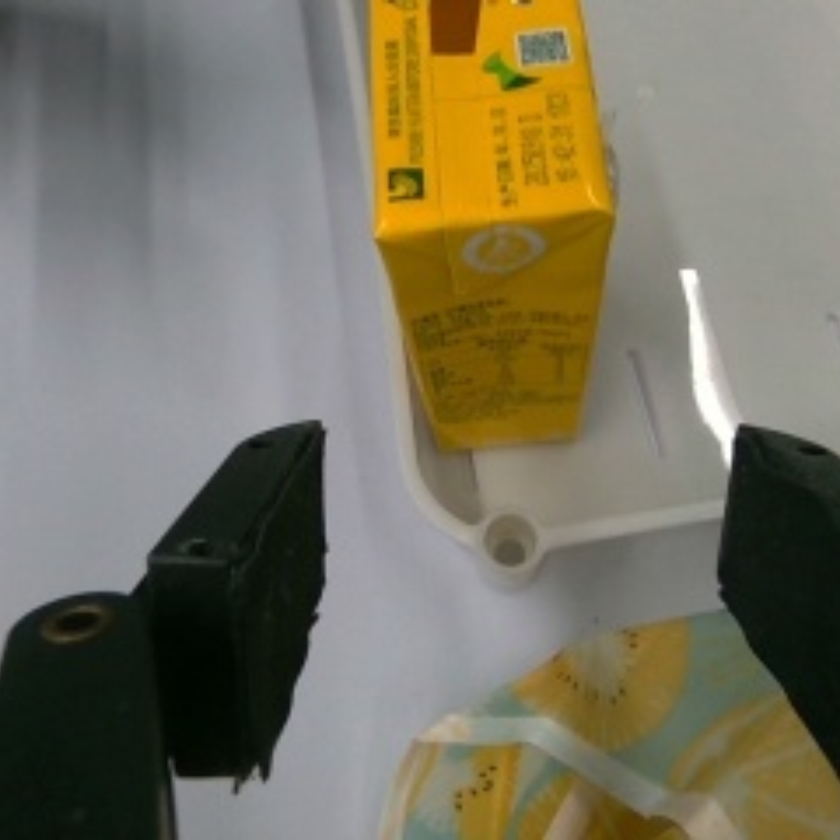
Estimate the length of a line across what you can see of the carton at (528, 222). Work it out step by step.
True size: about 4.0 cm
Edge pixels: (376, 226), (614, 221)
Size in the image = sqrt((614 - 376)^2 + (226 - 221)^2) = 238 px
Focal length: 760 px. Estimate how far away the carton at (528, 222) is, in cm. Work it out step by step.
Depth = focal length * true size / size in the image = 760 * 4.0 / 238 = 12.8 cm
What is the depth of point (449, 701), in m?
0.203
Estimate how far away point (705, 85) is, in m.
0.273
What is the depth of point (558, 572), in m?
0.214
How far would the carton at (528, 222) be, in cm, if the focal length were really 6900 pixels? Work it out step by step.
Depth = focal length * true size / size in the image = 6900 * 4.0 / 238 = 116.0 cm
